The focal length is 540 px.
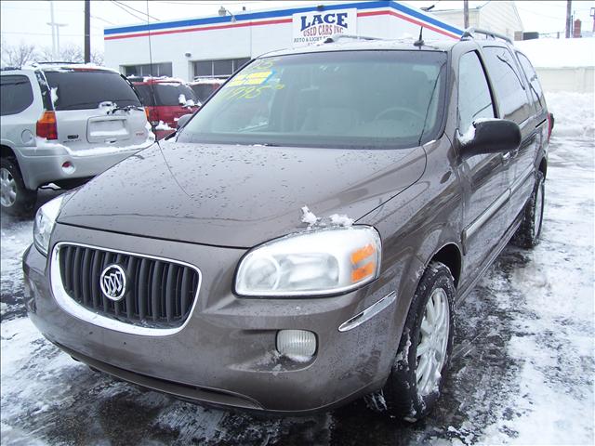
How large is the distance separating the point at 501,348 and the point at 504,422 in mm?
761

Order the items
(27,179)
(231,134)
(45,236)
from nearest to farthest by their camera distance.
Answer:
1. (45,236)
2. (231,134)
3. (27,179)

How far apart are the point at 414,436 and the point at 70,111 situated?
5.43 meters

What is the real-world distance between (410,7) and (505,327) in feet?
60.2

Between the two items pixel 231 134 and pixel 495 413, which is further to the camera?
pixel 231 134

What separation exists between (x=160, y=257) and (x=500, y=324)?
7.99 ft

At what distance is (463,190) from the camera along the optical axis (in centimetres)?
270

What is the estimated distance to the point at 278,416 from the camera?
6.25ft

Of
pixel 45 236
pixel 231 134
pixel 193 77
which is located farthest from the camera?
pixel 193 77

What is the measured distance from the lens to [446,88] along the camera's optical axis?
2.89 metres

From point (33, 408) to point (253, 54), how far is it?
68.9ft

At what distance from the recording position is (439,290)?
2.47 metres

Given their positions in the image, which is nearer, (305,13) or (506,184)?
(506,184)

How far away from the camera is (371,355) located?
1.95 metres

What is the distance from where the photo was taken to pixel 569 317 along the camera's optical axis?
3.59 m

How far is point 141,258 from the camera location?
198 centimetres

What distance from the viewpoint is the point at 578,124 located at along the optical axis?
15.1m

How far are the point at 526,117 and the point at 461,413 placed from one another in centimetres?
265

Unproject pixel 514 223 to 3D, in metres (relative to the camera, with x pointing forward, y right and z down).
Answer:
(4.14, 1.68, 0.00)

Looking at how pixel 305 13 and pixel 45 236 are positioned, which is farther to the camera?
pixel 305 13

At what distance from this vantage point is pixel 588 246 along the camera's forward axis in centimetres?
514

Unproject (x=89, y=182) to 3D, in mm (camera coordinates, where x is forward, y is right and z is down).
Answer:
(2658, -1030, -200)

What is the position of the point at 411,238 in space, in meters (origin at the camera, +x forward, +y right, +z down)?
(2.15, 0.46, 0.06)
